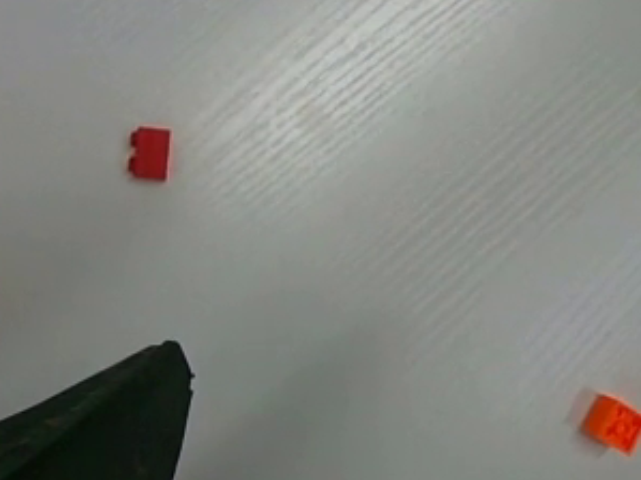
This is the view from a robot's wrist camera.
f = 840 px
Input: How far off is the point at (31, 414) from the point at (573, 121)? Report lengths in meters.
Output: 0.238 m
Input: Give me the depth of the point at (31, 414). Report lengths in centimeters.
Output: 11.5 cm
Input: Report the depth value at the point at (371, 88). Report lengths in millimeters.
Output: 289 mm
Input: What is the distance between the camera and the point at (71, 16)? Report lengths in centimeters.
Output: 27.3 cm
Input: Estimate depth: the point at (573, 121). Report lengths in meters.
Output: 0.302 m
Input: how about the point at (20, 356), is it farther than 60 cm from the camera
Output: No
